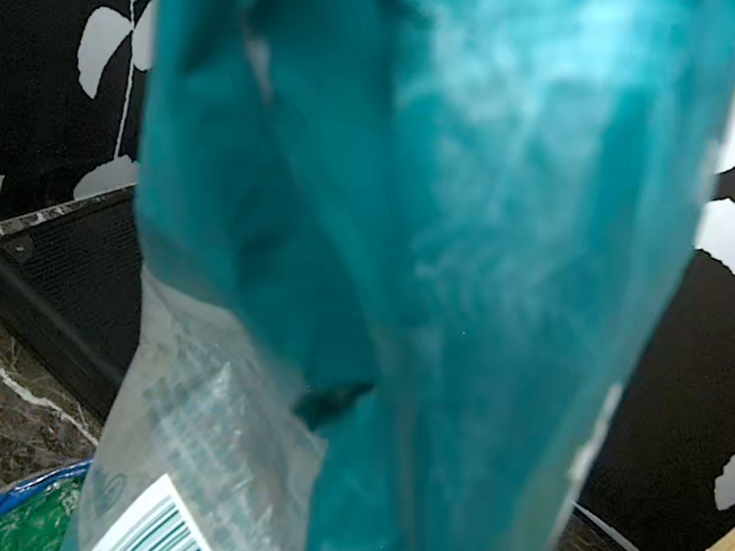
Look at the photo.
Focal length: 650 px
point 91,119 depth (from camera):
70.0 cm
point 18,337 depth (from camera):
51.7 cm
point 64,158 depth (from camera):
70.1 cm
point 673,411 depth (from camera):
57.7 cm
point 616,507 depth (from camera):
63.3 cm
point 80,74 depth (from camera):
65.6 cm
